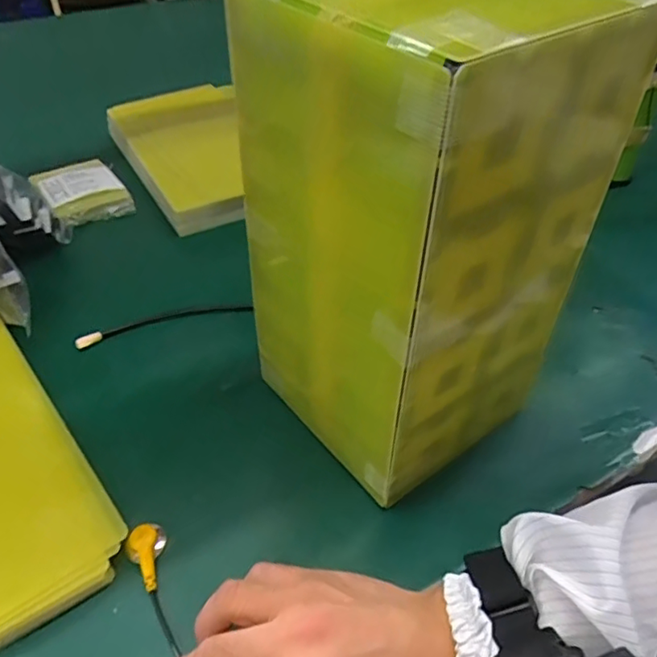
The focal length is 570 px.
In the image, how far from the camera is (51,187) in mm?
611

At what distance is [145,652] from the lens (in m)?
0.310

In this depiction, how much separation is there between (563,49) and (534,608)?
0.821 ft

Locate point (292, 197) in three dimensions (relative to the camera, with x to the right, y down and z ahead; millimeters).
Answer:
(-19, -68, 295)

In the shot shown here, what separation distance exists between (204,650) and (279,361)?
0.601 ft

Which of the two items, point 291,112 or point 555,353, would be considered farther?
point 555,353

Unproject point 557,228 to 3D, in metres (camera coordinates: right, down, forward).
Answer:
(0.117, -0.051, 0.289)

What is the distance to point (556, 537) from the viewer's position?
287mm

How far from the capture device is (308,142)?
264 millimetres

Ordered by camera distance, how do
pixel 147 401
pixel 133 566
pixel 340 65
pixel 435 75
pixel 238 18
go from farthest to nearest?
pixel 147 401
pixel 133 566
pixel 238 18
pixel 340 65
pixel 435 75

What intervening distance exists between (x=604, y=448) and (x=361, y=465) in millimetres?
181

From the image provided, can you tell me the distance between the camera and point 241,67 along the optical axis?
0.907 ft

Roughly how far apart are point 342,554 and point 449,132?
0.278 meters

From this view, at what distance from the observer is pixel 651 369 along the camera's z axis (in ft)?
1.513

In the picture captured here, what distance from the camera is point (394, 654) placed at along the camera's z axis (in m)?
0.269

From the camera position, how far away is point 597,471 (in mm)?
393

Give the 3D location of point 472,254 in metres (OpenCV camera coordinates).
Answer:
(0.065, -0.034, 0.256)

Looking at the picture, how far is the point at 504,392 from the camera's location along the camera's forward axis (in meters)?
0.393

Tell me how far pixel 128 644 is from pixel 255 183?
26.4cm

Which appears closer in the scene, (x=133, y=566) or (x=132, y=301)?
(x=133, y=566)

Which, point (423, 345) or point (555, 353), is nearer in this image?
point (423, 345)

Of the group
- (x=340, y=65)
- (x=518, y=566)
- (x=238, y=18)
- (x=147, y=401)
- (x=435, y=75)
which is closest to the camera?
(x=435, y=75)
